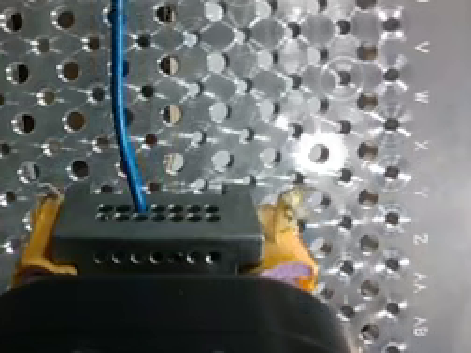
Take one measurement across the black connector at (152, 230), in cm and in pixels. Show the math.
Real size ≈ 4.2 cm
Edge pixels: (53, 230), (260, 230)
Apparent size = 260 − 53 = 207 px
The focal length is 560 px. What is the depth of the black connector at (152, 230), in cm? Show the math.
Depth = focal length × real size ÷ apparent size = 560 × 4.2 ÷ 207 = 11.4 cm
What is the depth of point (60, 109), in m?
0.226
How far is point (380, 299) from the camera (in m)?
0.245
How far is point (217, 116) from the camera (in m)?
0.229
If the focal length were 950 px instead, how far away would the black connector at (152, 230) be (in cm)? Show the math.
Depth = focal length × real size ÷ apparent size = 950 × 4.2 ÷ 207 = 19.3 cm
